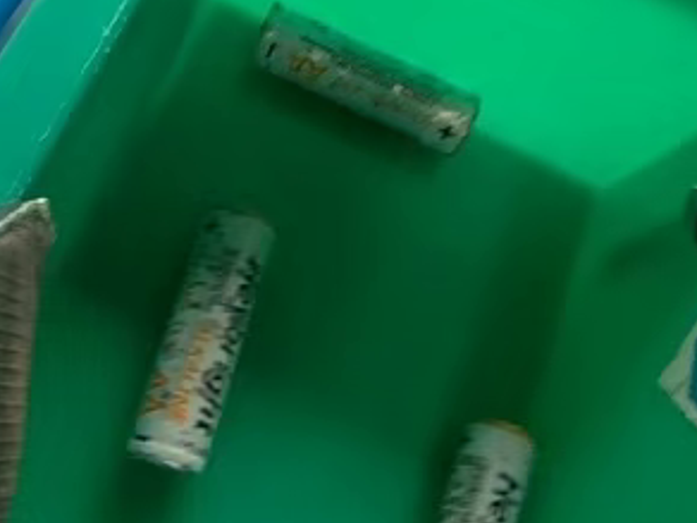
[request] How wide is the battery near (204, 335), for grasping purposes? Give it in inches. Format: JSON
[reply] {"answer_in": 0.6}
[request] length the battery near (204, 335) please
Give it in inches. Format: JSON
[reply] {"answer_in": 2.0}
